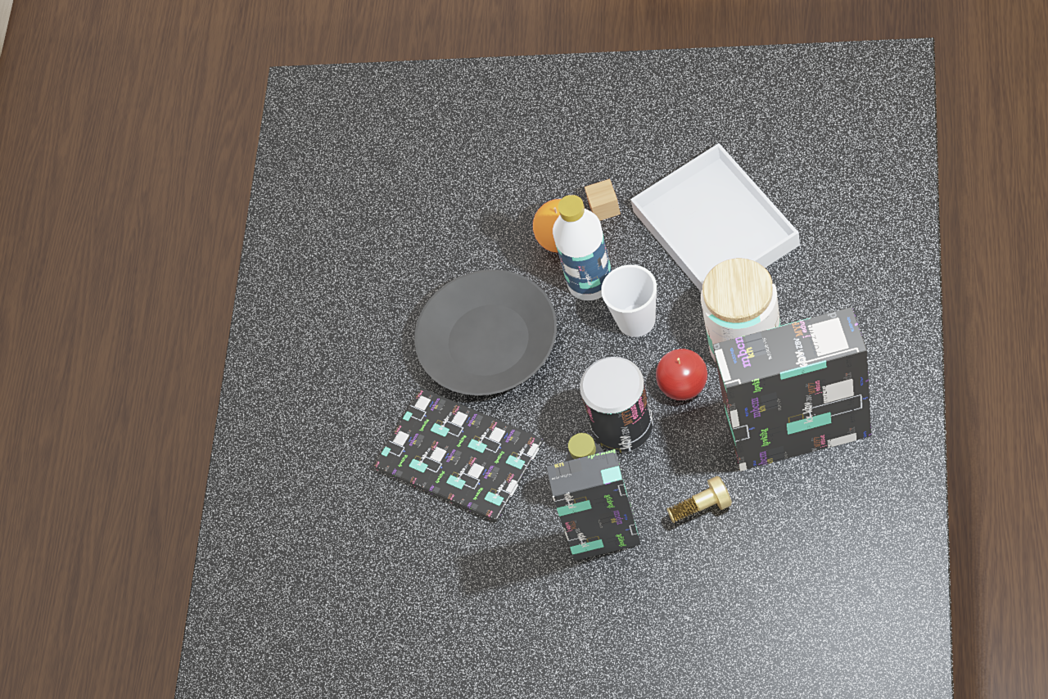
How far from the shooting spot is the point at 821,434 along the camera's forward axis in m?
2.535

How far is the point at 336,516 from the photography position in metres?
2.629

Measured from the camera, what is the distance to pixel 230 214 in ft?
11.864

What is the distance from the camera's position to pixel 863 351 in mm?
2389

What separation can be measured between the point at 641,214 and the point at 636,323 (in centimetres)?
16.9

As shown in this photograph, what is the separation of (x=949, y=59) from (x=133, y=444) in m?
1.440

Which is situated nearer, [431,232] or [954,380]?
[431,232]

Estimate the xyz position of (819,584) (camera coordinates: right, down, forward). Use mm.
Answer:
(335, 266, 2487)

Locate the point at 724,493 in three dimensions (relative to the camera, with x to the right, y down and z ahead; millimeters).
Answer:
(230, 166, 2523)

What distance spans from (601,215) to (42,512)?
1.134 m

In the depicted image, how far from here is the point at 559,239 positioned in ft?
8.596

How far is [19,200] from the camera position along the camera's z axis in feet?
12.146

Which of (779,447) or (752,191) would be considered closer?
(779,447)

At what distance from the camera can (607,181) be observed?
9.061 feet

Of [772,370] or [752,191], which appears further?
[752,191]

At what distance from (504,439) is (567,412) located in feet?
0.277

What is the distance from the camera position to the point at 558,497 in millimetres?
2404
